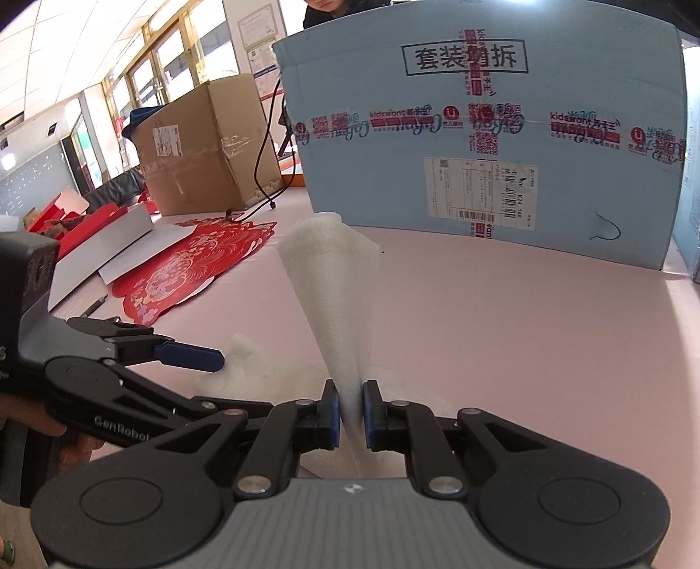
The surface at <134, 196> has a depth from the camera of 1.91 m.
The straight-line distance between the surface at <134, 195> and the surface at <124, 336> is 2.39 m.
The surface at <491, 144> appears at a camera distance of 0.28 m.
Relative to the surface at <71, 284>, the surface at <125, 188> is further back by 1.34 m.
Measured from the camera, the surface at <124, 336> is 0.20 m away.
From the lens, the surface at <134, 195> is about 1.91 m away.
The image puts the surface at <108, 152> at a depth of 3.52 m.
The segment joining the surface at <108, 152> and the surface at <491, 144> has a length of 5.50 m.
